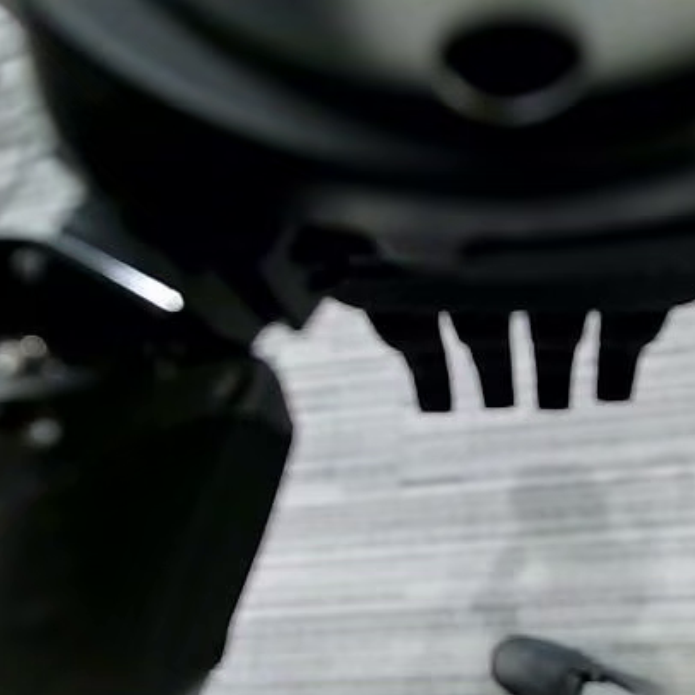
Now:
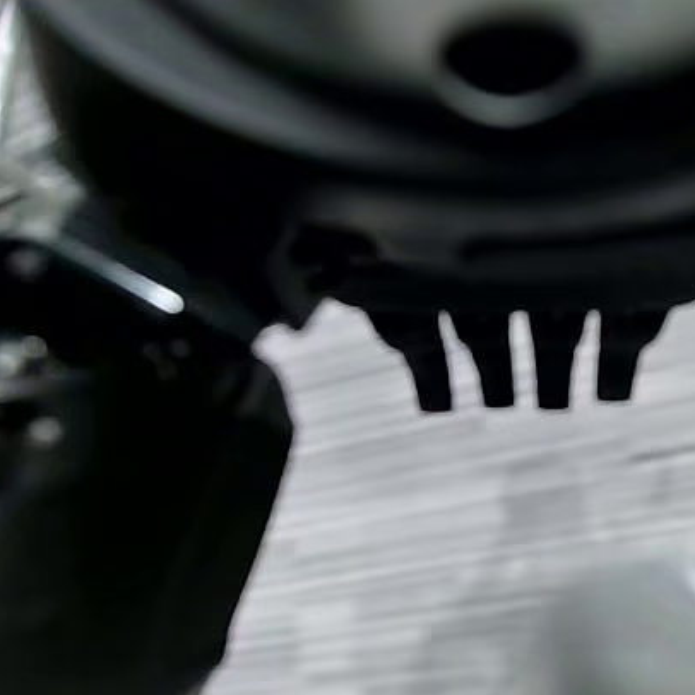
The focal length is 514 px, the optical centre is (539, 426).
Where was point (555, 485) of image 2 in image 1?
[330, 503]
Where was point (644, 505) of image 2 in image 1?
[400, 530]
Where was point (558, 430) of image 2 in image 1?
[341, 452]
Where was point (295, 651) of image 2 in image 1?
hidden
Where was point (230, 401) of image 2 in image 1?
on the gripper
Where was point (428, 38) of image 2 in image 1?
on the gripper
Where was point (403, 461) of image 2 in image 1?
hidden
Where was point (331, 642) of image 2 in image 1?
hidden
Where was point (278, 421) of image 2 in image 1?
on the gripper
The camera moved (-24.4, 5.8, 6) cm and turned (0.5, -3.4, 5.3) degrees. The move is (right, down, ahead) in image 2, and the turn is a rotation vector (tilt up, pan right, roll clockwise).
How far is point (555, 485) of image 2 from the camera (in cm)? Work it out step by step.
Same point in image 1: (330, 503)
Lens distortion: small
Without the rotation = (330, 503) rotated by (-0.5, 3.4, -5.3) degrees = (372, 523)
Disparity in x = 372 - 555 = -183 px
Pixels from centre = 372 - 539 = -167 px
Depth = (focal length * move right - pixels from centre * move ahead) / disparity = (514 * (-24.4) - (-167) * 6) / (-183) = (-12541.6 - (-1002)) / (-183) = -11539.6 / (-183) = 63.1 cm
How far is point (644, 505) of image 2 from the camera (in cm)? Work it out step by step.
Same point in image 1: (400, 530)
Lens distortion: small
Without the rotation = (400, 530) rotated by (-0.5, 3.4, -5.3) degrees = (442, 544)
Disparity in x = 442 - 644 = -202 px
Pixels from centre = 442 - 539 = -97 px
Depth = (focal length * move right - pixels from centre * move ahead) / disparity = (514 * (-24.4) - (-97) * 6) / (-202) = (-12541.6 - (-582)) / (-202) = -11959.6 / (-202) = 59.2 cm
